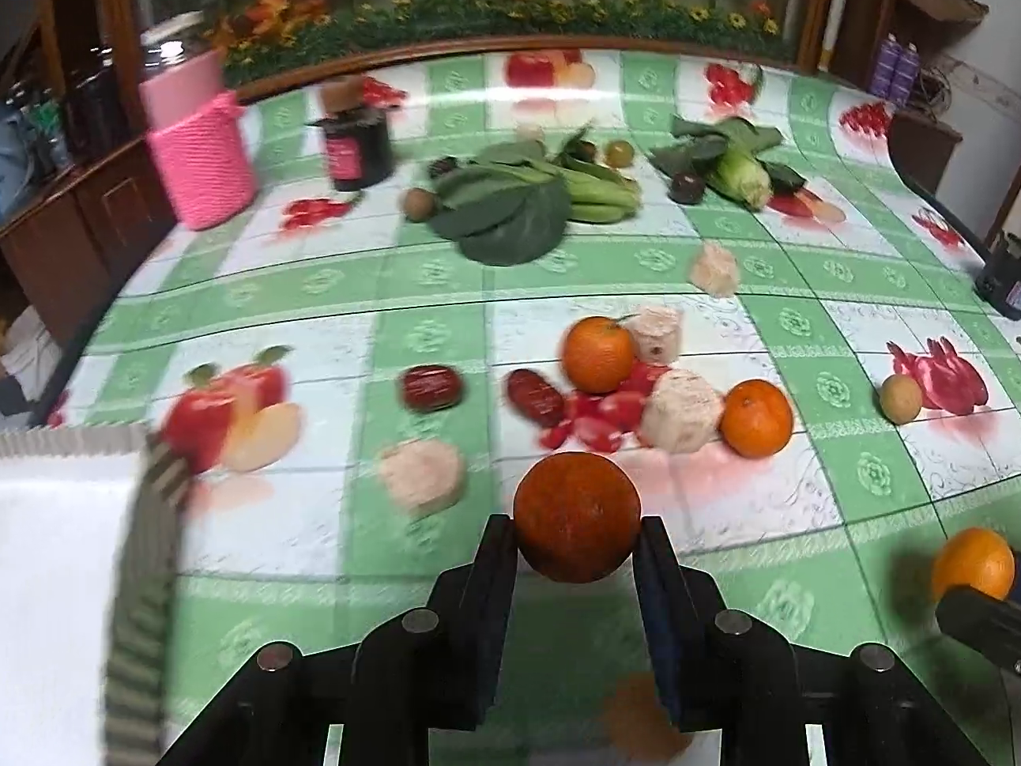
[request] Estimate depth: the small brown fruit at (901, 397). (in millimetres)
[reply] 197 mm
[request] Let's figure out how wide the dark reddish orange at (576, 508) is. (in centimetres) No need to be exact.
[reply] 3 cm
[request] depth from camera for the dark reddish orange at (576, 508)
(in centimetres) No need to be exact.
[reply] 11 cm
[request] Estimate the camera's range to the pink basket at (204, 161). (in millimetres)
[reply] 255 mm
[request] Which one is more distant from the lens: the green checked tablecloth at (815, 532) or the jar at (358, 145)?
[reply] the jar
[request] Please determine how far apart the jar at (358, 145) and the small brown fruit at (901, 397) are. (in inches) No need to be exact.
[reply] 15 in
